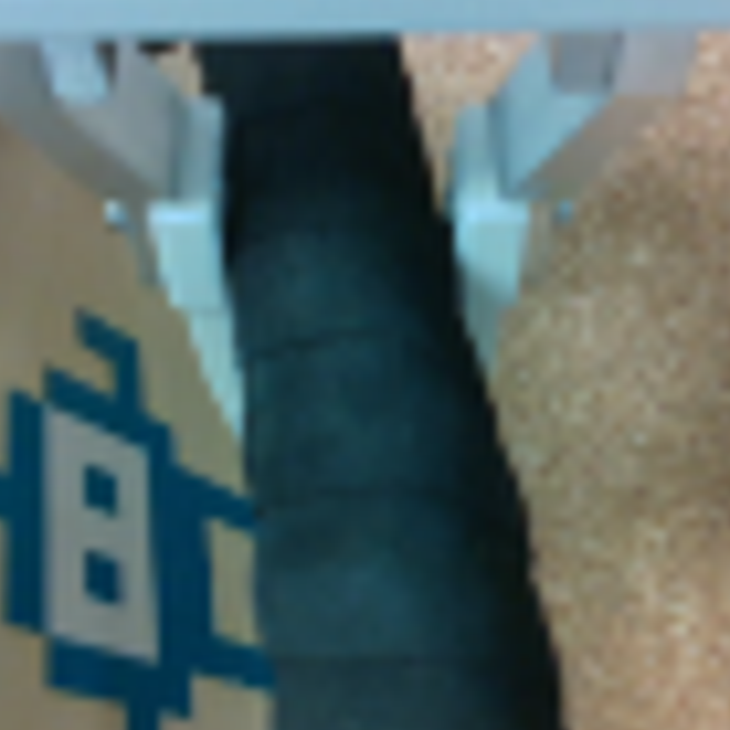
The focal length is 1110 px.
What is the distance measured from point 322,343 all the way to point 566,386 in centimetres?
16.2

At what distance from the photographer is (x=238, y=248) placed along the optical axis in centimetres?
14.5

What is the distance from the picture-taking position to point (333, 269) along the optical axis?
0.447 feet

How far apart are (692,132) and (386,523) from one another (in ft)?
0.686

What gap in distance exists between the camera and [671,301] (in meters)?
0.281

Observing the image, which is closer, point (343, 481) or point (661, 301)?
point (343, 481)

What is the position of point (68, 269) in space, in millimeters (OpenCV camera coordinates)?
(-47, -15, 179)

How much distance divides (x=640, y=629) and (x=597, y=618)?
0.010 m

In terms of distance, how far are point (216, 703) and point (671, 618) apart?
0.118 m

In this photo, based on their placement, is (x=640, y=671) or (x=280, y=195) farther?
(x=640, y=671)

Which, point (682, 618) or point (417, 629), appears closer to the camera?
point (417, 629)

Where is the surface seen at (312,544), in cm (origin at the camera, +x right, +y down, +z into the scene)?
(-0.6, 2.0, 12.2)

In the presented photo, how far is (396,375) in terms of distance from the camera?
0.424 ft

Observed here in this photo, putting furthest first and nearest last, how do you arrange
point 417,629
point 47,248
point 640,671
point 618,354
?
point 618,354, point 640,671, point 47,248, point 417,629

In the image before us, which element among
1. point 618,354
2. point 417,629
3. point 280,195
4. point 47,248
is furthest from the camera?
point 618,354

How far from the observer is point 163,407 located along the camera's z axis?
19.1 centimetres

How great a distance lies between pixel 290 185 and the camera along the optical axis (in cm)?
14.3

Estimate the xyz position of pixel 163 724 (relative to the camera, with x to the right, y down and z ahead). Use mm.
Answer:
(-30, 53, 164)

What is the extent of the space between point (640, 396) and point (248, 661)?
0.425ft

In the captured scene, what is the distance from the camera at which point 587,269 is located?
0.964 feet

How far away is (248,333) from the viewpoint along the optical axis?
0.140m

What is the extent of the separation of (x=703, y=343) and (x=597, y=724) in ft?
0.310

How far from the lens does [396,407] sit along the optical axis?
12.7cm
